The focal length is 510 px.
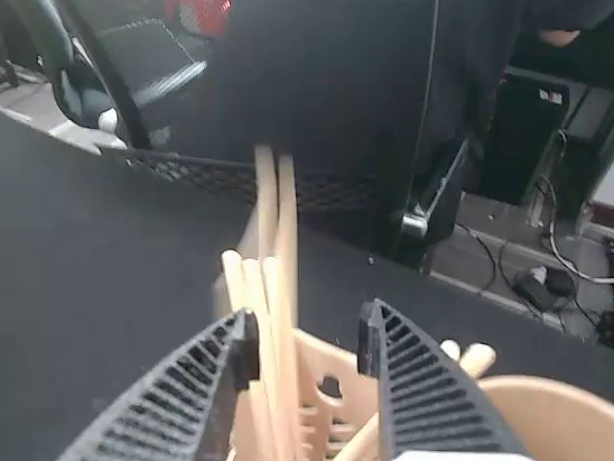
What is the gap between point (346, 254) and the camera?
41.0cm

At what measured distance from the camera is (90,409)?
1.002 feet

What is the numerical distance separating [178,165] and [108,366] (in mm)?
220

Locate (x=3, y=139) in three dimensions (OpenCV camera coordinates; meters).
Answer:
(-0.281, -0.084, 0.471)

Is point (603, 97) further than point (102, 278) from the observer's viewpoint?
Yes

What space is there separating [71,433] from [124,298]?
3.85 inches

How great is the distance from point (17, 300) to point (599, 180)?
107.3cm

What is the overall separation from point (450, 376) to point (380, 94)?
1.077 feet

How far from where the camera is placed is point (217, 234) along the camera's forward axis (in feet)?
1.36

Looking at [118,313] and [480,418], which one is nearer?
[480,418]

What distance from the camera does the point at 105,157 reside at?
46.8 centimetres

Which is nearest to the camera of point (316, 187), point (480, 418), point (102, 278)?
point (480, 418)

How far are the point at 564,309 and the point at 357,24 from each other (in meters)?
0.83

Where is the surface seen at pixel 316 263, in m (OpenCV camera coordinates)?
(0.008, 0.026, 0.401)

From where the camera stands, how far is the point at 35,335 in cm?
33.7

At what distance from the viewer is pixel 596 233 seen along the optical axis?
114.2 centimetres

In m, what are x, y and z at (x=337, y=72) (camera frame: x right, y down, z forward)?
(0.024, -0.121, 0.392)

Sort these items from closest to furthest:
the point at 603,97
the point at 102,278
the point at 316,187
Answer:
the point at 102,278 → the point at 316,187 → the point at 603,97

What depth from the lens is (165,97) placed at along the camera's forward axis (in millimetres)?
568

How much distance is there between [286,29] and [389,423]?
1.127 ft

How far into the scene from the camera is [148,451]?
0.08 metres

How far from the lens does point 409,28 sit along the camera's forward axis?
347mm

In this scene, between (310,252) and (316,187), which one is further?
(316,187)
